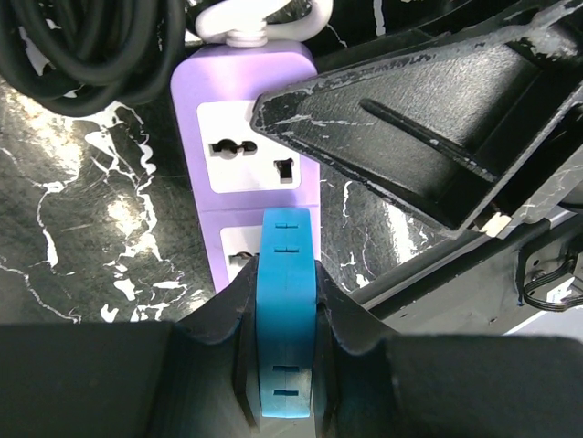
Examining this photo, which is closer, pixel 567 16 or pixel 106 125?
pixel 567 16

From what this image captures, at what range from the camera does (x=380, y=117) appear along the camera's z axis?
0.372ft

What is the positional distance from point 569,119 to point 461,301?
0.216m

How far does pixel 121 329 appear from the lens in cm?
3.4

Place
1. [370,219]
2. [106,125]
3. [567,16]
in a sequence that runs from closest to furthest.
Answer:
[567,16], [106,125], [370,219]

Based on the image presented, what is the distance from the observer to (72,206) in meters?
0.151

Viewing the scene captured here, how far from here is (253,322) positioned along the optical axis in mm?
88

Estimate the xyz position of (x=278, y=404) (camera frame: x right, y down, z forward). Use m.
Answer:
(-0.004, 0.058, 0.110)

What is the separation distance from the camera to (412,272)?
10.56 inches

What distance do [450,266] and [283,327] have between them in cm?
22.2

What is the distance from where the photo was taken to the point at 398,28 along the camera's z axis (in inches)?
6.44

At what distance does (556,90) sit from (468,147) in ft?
0.090

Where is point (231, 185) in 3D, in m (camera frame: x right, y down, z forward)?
(-0.022, -0.013, 0.134)

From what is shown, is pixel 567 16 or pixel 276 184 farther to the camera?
pixel 276 184

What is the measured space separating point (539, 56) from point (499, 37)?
1.4 centimetres

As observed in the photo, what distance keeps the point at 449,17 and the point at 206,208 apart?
11.9 cm

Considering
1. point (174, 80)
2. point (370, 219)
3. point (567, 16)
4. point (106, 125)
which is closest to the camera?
point (567, 16)

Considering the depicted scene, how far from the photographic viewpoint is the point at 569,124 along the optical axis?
0.108 m

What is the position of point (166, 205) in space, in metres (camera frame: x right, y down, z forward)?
(-0.058, -0.006, 0.166)

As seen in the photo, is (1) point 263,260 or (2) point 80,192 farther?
(2) point 80,192

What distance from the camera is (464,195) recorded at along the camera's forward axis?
0.392ft

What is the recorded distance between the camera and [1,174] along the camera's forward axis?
0.447ft

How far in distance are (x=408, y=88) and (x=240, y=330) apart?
0.085 m
